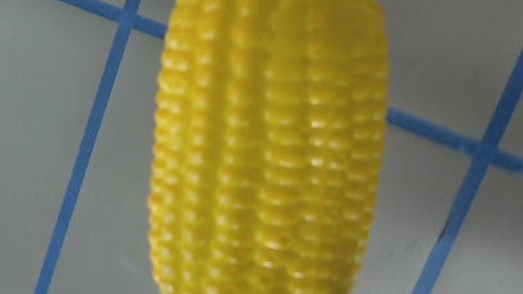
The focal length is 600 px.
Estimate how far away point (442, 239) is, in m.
0.36
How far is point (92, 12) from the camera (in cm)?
40.0
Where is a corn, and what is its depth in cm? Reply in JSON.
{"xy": [269, 120], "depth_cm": 12.8}
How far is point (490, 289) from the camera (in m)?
0.36
